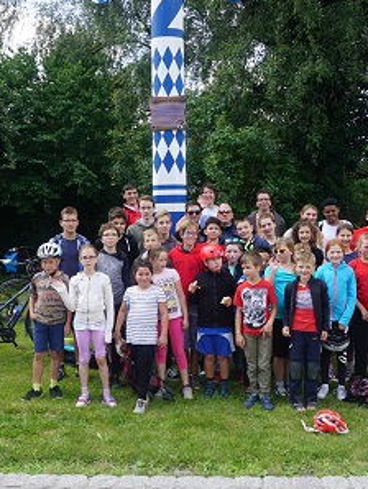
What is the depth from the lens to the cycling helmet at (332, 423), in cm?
559.4
